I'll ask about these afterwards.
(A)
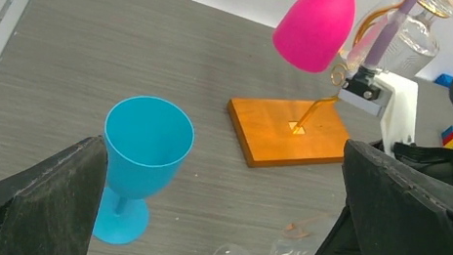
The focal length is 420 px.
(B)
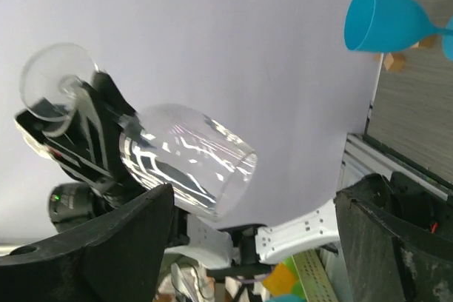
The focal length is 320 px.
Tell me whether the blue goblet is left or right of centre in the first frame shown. Left.
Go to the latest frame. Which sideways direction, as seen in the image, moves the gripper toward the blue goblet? Right.
